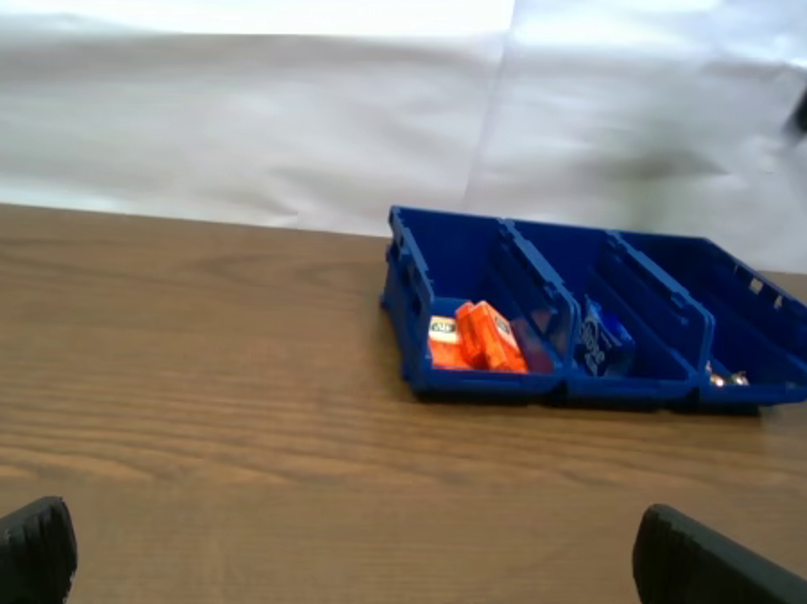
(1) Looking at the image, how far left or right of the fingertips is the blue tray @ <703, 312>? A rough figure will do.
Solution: Should be 9 inches right.
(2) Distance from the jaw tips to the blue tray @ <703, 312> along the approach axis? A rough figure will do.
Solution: 12 inches.
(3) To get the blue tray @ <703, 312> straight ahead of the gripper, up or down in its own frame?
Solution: The gripper should go down.
